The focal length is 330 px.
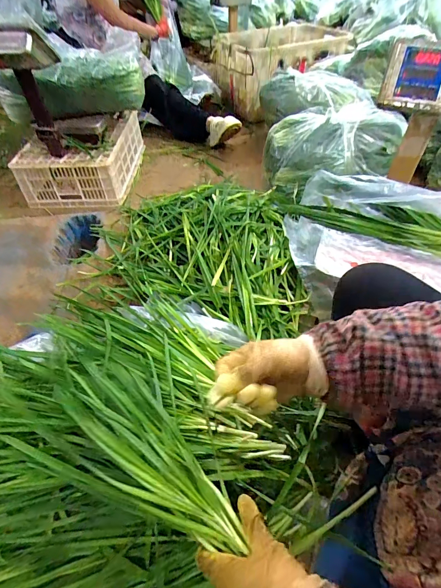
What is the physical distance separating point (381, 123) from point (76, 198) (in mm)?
1179

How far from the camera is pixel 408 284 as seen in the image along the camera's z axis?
1.556 ft

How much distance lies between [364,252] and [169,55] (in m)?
1.666

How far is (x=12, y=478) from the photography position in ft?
1.370

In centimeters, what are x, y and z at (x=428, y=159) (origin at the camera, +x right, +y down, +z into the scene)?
(83.1, -53.8, 132.0)

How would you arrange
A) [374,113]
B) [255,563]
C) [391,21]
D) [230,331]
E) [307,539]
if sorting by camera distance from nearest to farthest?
1. [255,563]
2. [307,539]
3. [230,331]
4. [374,113]
5. [391,21]

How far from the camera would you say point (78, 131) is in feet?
4.294

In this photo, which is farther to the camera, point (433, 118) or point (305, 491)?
point (433, 118)

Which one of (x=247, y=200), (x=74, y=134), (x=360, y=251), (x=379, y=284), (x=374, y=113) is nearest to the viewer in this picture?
(x=379, y=284)

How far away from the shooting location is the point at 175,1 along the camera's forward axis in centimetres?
217.4

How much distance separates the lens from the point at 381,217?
2.581 ft

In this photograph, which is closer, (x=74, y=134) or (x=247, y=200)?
(x=247, y=200)

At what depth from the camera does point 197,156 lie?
5.404ft

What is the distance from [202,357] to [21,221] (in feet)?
2.772

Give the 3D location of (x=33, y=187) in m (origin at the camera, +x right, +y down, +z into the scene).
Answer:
(-0.732, -0.416, 1.296)

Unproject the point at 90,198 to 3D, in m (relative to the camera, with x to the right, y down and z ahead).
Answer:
(-0.529, -0.386, 1.343)

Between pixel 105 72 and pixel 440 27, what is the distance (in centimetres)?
155.2

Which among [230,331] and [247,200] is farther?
[247,200]

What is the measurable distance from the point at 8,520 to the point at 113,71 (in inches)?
55.73

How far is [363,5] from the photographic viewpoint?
1.736 m

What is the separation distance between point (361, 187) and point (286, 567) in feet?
2.277

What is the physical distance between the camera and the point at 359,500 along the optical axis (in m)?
0.398

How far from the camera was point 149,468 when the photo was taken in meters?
0.378
